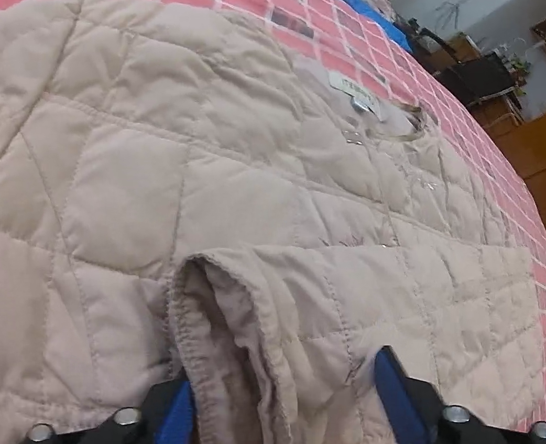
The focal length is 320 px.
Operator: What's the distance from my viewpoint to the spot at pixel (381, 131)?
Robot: It's roughly 0.227 m from the lens.
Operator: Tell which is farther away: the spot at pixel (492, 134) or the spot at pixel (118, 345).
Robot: the spot at pixel (492, 134)
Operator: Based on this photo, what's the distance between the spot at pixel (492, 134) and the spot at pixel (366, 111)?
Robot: My estimate is 1.964 m.
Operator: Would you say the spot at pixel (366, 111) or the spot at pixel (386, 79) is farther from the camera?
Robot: The spot at pixel (386, 79) is further.
